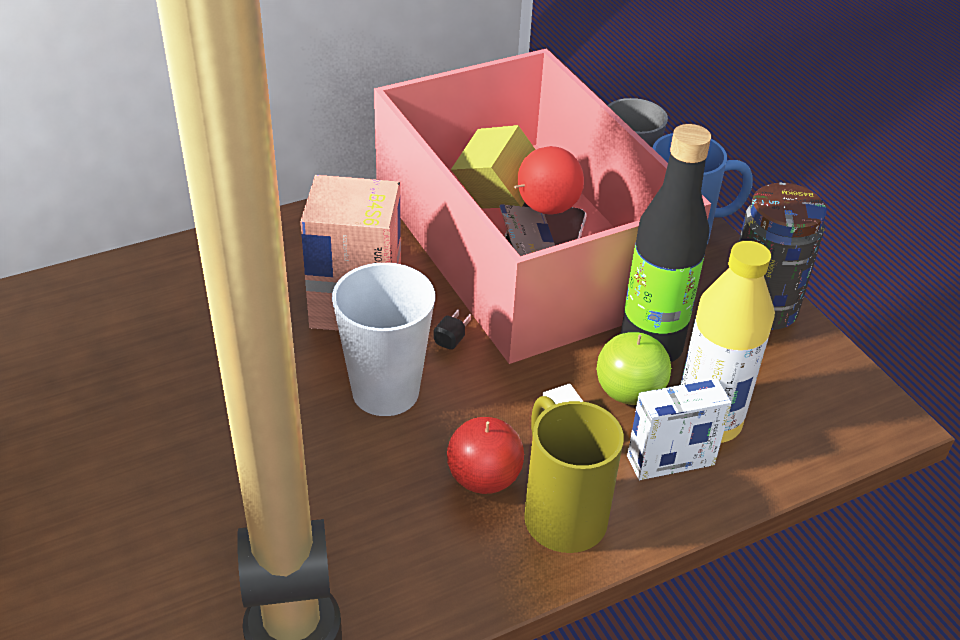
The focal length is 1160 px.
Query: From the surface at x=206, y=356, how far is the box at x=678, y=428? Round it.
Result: 43 centimeters.
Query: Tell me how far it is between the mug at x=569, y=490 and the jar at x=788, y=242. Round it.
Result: 33 centimeters.
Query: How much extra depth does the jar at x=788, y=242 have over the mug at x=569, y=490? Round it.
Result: 17 centimeters.
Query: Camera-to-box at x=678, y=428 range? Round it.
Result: 93 centimeters.
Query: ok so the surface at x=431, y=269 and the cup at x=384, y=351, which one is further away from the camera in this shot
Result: The surface at x=431, y=269.
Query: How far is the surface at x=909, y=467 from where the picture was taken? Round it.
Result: 100 centimeters.
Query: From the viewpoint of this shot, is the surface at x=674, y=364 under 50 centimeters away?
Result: No.
